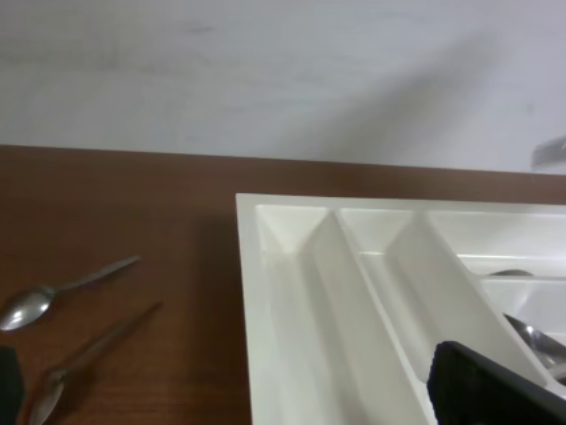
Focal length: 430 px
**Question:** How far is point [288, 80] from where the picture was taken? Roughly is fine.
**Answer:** 57 centimeters.

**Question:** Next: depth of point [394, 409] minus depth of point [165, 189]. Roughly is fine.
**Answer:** -24 centimeters.

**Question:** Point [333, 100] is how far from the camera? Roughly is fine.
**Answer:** 59 centimeters.

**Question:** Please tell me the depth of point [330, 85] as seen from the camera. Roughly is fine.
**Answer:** 58 centimeters.

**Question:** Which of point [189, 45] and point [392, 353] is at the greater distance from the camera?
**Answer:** Point [189, 45].

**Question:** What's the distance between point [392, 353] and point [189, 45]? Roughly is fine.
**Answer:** 43 centimeters.

